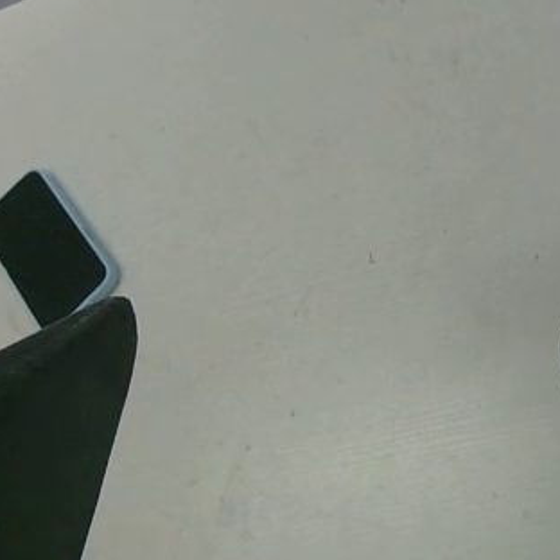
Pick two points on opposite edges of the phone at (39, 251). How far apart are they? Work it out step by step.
Real span ≈ 7.5 cm
Edge pixels: (8, 271), (84, 224)
Span in pixels = √((84 − 8)² + (271 − 224)²) = 89 px
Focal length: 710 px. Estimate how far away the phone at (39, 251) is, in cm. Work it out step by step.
Distance = focal length × real span / span in pixels = 710 × 7.5 / 89 = 59.8 cm
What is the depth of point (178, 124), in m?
0.589
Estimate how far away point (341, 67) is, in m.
0.559
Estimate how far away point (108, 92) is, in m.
0.627
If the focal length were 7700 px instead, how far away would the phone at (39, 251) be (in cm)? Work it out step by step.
Distance = focal length × real span / span in pixels = 7700 × 7.5 / 89 = 648.9 cm
